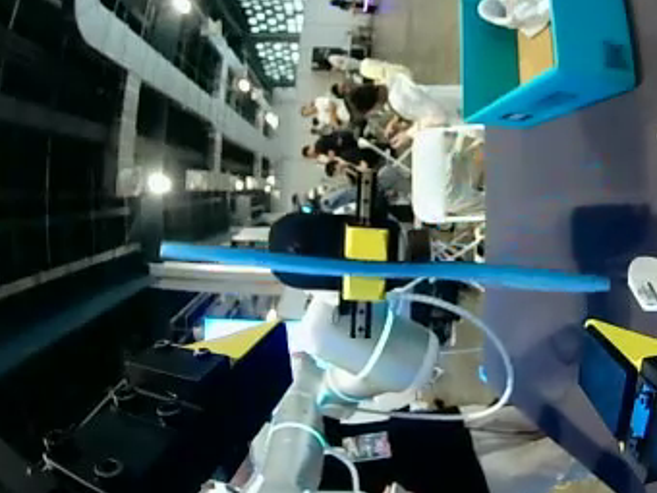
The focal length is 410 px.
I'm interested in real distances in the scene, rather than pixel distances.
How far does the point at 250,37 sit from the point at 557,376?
27.472ft

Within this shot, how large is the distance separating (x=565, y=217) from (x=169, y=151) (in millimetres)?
7471

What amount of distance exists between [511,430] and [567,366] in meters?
0.54

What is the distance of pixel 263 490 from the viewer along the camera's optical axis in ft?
1.62

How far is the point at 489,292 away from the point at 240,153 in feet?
25.37

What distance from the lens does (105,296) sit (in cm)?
577.1

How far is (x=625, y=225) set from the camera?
46.4cm

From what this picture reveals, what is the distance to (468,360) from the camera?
10.951 feet

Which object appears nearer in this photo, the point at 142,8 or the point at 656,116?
the point at 656,116

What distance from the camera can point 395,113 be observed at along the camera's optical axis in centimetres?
232.2

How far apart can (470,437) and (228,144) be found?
7886mm

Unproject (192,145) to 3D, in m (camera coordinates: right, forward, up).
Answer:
(-2.830, 7.759, 1.878)

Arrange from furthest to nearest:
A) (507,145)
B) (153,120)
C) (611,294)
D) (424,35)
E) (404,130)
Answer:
(153,120) → (424,35) → (404,130) → (507,145) → (611,294)

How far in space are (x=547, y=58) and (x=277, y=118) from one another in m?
7.65

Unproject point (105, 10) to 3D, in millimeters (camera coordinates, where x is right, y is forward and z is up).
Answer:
(-3672, 4761, 3209)

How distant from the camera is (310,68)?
7264 millimetres

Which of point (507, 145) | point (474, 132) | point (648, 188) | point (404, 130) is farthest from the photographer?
point (404, 130)

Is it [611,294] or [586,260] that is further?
[586,260]

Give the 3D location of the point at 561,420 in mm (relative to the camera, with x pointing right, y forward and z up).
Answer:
(414, 640, -357)

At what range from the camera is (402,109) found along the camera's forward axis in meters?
2.10

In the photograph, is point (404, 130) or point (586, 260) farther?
point (404, 130)

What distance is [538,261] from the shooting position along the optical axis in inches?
28.94

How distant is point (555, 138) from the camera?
0.64 m
